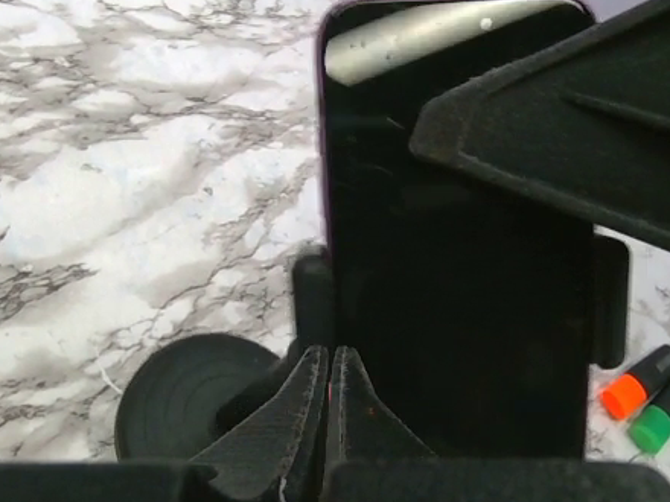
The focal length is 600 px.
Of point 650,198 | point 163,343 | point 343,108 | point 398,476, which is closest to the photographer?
point 398,476

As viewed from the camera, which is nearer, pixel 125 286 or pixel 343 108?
pixel 343 108

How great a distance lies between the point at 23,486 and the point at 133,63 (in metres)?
0.503

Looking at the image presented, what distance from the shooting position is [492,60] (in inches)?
5.78

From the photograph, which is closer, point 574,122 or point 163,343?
point 574,122

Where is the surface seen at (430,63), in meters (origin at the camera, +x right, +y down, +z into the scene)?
(0.023, -0.046, 0.148)

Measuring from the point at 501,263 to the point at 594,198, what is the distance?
0.030 m

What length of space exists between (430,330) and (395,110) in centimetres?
5.7

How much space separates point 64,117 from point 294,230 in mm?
180

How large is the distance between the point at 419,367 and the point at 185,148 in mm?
347

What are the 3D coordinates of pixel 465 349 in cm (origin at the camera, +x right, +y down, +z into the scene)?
(3.4, 2.6, 15.6)

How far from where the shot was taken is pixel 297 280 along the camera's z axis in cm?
15.5

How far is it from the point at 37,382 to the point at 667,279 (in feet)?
1.811

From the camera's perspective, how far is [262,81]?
0.529 m

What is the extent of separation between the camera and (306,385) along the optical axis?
11.3 cm

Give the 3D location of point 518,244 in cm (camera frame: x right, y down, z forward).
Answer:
(4.8, -0.2, 15.3)

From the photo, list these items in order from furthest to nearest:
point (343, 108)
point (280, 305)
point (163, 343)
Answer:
point (280, 305) → point (163, 343) → point (343, 108)

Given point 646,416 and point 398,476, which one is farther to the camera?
point 646,416

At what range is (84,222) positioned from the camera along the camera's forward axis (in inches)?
15.47

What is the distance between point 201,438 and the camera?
32.1 cm

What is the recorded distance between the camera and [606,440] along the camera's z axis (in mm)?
437

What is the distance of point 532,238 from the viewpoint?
153 mm

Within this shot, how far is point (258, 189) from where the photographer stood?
458mm
